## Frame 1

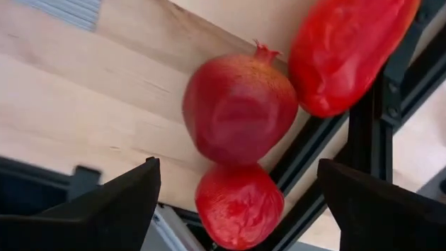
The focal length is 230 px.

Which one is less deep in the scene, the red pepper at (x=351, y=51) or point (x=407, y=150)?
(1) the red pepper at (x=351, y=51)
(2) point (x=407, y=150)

(1)

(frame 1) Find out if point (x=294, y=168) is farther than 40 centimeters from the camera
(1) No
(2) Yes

(1)

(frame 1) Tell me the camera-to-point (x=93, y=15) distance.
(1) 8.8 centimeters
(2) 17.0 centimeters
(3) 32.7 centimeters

(2)

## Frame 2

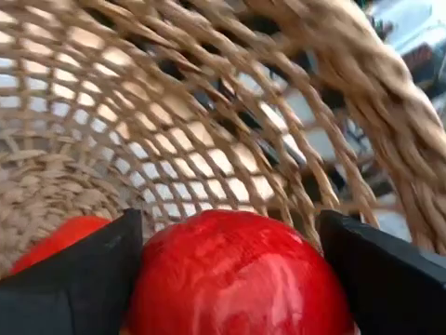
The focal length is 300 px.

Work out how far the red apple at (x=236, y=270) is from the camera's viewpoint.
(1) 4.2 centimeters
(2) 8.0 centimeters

(2)

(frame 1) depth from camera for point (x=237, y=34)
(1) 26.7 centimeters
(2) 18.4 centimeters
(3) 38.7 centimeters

(2)

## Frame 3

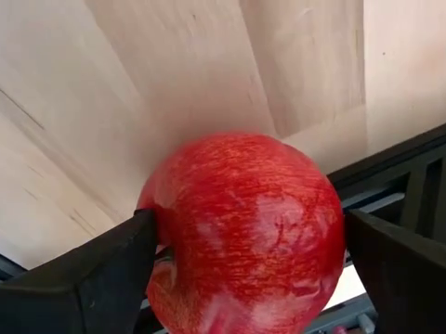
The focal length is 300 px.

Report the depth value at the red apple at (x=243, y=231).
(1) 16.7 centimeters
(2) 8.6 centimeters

(2)

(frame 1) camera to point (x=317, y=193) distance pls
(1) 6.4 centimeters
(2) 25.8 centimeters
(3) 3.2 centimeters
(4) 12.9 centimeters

(2)

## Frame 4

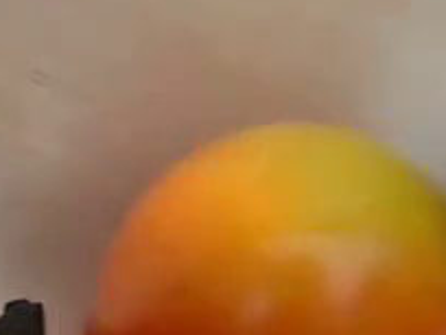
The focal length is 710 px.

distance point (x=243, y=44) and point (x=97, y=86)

2.2 centimeters

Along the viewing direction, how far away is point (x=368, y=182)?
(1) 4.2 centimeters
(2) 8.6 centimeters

(2)

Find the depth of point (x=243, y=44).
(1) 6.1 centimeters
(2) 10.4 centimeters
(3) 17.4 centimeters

(2)

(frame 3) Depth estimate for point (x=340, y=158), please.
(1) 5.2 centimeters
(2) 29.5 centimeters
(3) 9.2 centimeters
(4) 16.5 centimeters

(4)

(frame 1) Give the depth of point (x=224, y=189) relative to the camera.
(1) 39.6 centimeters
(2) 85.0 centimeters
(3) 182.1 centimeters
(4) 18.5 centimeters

(4)

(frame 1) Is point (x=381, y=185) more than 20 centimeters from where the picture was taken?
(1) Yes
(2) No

(2)

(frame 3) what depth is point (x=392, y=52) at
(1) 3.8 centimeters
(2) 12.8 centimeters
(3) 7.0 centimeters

(2)

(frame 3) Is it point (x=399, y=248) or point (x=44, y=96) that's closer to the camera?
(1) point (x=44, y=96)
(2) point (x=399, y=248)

(2)

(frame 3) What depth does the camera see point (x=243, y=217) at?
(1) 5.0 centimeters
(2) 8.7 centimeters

(2)

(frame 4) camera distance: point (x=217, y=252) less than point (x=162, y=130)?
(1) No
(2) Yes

(2)

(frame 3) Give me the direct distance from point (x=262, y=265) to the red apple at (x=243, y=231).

1.1 centimeters

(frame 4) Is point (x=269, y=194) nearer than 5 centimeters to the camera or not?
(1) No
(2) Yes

(1)

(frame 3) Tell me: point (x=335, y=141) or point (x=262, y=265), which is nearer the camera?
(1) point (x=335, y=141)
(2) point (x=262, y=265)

(2)

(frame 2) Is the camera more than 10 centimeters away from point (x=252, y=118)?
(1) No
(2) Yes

(2)

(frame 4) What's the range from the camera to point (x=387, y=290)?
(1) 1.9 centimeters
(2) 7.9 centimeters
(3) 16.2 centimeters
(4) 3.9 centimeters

(2)

